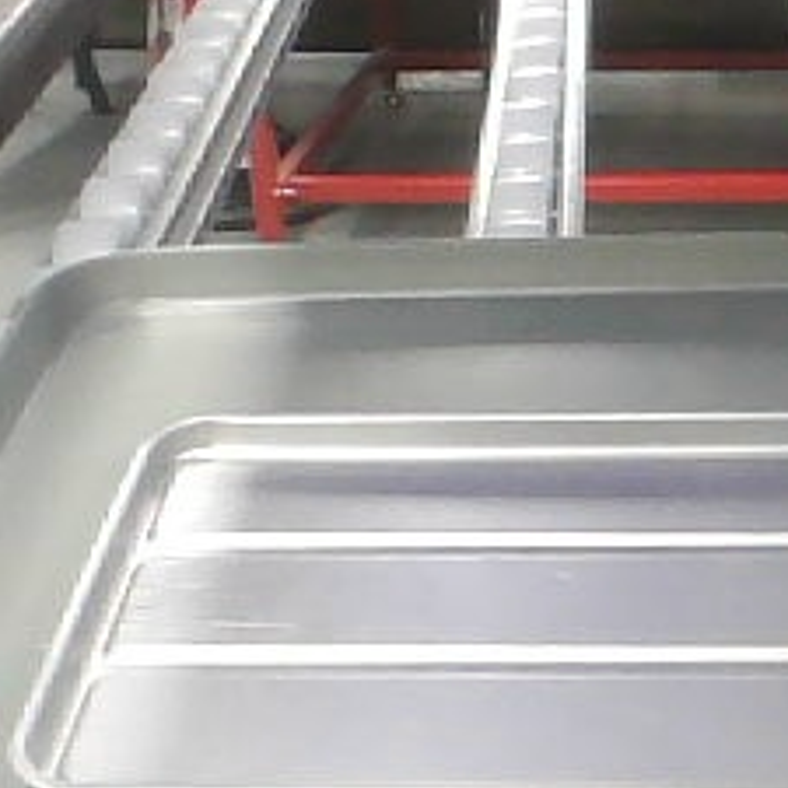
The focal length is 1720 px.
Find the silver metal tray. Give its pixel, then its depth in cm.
(323, 534), 43.9 cm
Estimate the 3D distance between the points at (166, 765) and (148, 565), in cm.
7.3
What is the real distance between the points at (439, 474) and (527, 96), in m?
0.297
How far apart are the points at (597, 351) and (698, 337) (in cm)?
3.2
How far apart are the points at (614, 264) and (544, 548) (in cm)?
14.6
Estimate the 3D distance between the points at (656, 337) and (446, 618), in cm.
15.3
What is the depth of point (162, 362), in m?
0.522
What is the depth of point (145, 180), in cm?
65.8
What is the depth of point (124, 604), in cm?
41.2
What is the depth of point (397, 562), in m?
0.430
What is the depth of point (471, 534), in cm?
43.7
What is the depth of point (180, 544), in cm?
43.7
